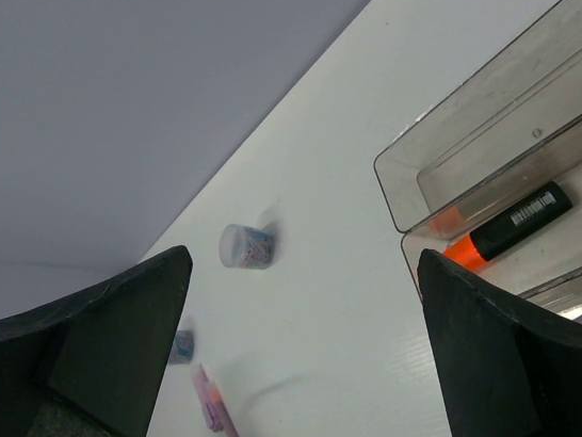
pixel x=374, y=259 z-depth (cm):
42.7
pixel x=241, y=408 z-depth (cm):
58.8
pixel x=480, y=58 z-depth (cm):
35.8
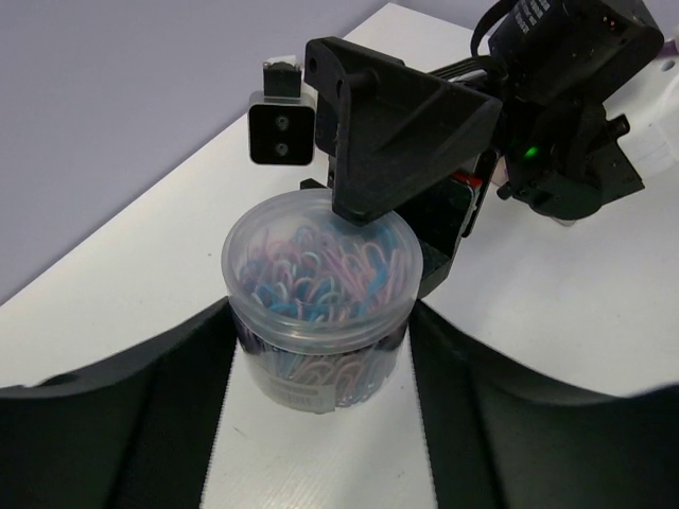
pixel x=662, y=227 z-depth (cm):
49.8
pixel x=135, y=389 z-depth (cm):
7.6
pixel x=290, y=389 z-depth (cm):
13.2
